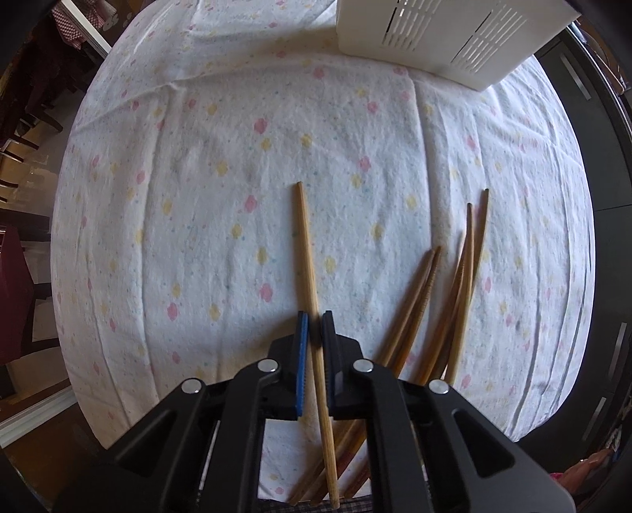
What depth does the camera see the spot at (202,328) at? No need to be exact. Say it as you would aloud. Thirteen centimetres.
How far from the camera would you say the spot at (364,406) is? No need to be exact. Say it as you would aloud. Seven centimetres.
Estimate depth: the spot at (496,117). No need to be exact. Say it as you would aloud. Thirteen centimetres.
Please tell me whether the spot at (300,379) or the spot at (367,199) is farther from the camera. The spot at (367,199).
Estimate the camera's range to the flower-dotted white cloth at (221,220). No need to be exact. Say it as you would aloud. Thirteen centimetres.
